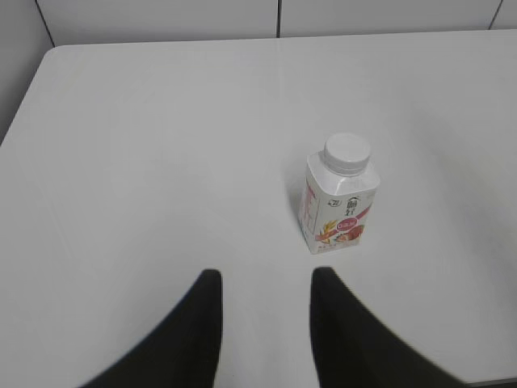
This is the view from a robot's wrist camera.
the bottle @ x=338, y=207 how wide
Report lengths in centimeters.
6.4 cm.
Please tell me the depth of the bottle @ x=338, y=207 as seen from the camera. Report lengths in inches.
13.6 in.
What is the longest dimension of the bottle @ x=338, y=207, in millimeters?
115 mm.
